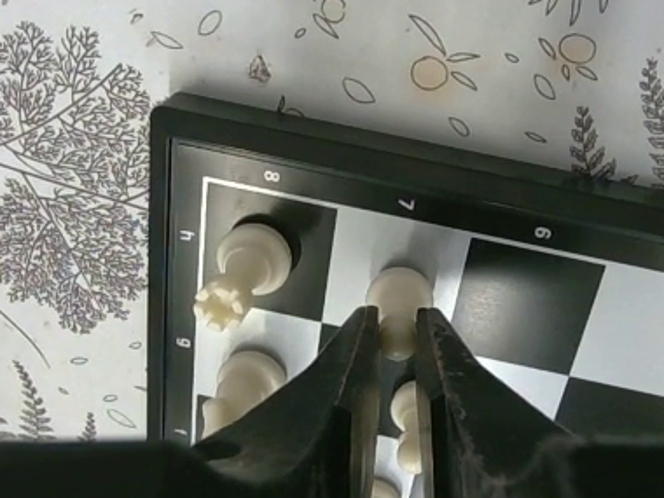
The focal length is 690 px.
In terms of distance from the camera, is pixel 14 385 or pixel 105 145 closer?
pixel 105 145

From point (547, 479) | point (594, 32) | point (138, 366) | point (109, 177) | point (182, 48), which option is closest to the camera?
point (547, 479)

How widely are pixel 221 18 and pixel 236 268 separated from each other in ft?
0.20

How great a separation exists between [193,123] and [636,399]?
12.6 cm

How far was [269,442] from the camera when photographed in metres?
0.08

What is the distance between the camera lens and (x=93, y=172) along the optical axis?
0.19 metres

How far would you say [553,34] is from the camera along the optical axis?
0.484 ft

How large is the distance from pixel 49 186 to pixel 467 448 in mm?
155

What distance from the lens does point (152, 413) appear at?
0.661 ft

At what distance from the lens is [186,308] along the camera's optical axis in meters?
0.18

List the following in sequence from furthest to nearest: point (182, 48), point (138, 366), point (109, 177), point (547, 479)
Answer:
point (138, 366) > point (109, 177) > point (182, 48) > point (547, 479)

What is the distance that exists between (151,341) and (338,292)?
5.6 cm

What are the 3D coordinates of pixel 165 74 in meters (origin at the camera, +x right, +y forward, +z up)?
(-0.041, 0.173, 0.043)

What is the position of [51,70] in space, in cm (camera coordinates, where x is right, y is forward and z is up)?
(-7.1, 17.9, 4.5)

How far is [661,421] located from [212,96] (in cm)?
13.9

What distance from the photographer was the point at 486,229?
6.05 inches

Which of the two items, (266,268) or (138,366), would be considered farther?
(138,366)

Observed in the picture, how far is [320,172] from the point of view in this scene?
157 mm

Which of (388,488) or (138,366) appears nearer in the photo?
(388,488)

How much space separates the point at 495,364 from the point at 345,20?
0.09 meters

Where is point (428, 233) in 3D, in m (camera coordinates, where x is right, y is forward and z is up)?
(0.023, 0.157, 0.004)

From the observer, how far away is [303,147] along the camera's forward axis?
6.16 inches

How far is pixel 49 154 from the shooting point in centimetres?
19.0
